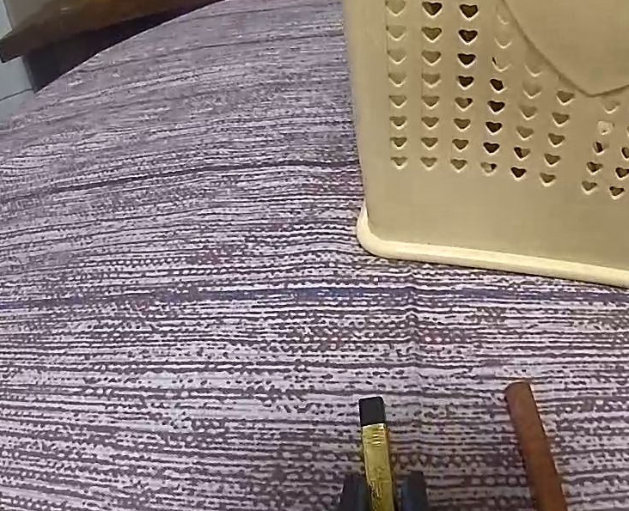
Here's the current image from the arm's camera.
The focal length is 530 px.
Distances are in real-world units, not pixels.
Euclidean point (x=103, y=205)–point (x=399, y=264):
5.5 inches.
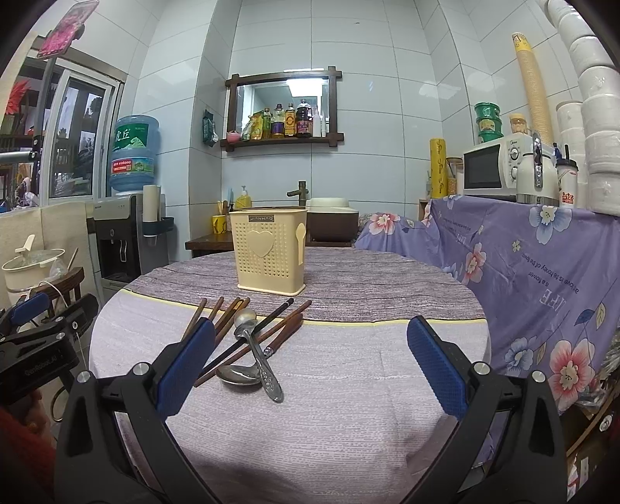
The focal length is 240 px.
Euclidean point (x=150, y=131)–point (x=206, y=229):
25.8 inches.
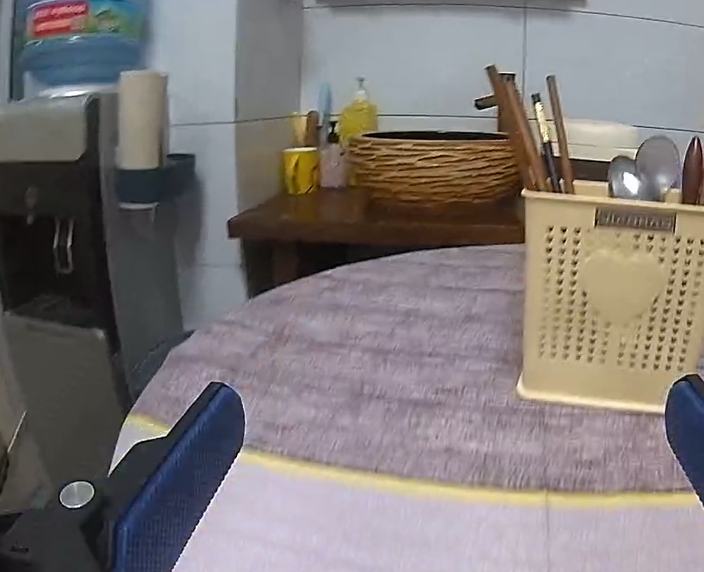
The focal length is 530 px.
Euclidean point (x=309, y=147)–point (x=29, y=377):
34.0 inches.
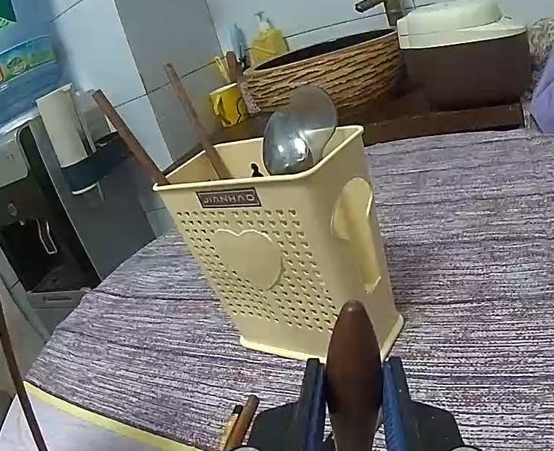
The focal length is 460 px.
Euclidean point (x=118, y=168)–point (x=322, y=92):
38.1 inches.
